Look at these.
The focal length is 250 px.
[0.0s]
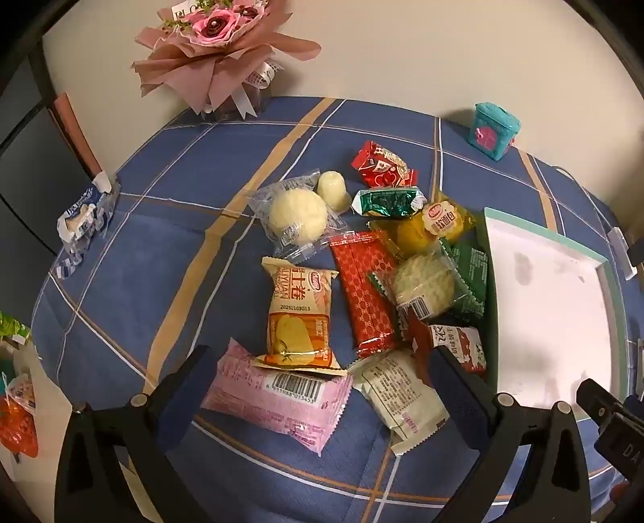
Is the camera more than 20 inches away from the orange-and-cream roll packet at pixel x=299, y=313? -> no
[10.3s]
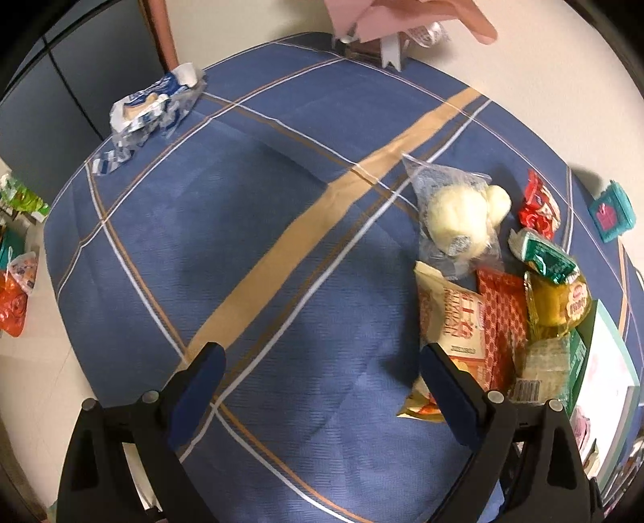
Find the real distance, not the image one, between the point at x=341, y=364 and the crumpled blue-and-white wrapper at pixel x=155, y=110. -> 12.1 inches
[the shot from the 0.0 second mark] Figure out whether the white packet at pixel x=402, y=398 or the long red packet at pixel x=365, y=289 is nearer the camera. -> the white packet
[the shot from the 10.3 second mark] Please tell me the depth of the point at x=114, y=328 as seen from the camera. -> 6.1 inches
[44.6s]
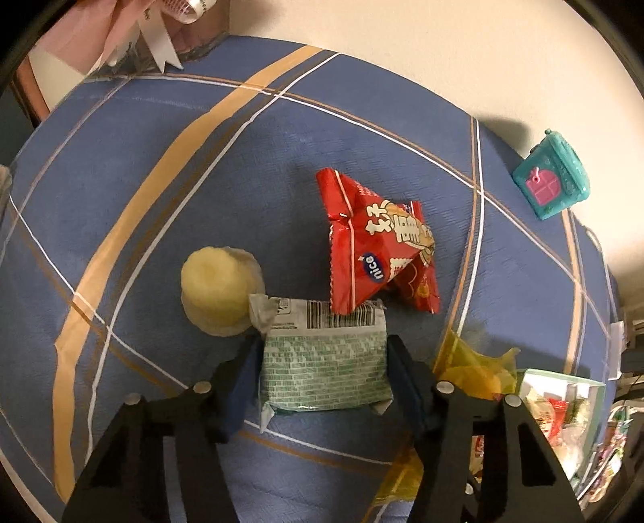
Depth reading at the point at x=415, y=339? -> 5.4 inches
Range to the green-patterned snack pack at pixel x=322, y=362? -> 4.0 inches
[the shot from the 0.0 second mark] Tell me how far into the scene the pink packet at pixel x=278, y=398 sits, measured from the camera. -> 5.8 inches
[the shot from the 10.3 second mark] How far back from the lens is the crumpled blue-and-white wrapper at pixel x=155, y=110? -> 7.0 inches
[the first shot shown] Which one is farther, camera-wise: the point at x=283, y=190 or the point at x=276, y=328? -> the point at x=283, y=190
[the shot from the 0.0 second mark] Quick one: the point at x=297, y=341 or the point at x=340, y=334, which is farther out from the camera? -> the point at x=340, y=334
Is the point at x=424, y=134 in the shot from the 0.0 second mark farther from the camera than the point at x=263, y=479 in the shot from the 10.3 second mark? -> yes
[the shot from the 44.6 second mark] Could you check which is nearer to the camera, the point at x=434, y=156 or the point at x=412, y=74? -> the point at x=434, y=156
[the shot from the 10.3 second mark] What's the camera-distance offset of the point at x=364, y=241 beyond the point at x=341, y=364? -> 1.1 inches
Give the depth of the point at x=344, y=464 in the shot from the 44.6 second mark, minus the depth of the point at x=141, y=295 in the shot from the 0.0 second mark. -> -4.5 inches
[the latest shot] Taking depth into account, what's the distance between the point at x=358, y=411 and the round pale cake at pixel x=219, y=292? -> 3.8 inches
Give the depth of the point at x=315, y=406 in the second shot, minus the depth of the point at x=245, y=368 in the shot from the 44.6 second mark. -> 2.2 inches
